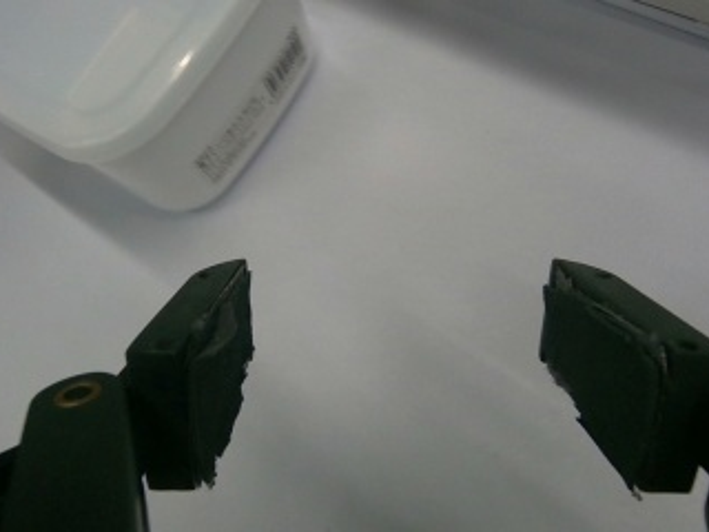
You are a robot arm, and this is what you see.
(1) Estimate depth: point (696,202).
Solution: Somewhere near 0.161 metres.
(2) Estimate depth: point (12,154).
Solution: Somewhere near 0.248 metres.
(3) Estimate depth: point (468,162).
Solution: Somewhere near 0.186 metres.
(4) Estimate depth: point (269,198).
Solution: Somewhere near 0.203 metres.
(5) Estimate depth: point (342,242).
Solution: Somewhere near 0.189 metres.
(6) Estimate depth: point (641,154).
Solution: Somewhere near 0.171 metres.
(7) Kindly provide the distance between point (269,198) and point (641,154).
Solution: Roughly 0.143 metres in a straight line.
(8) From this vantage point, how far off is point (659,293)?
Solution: 0.156 metres or so.
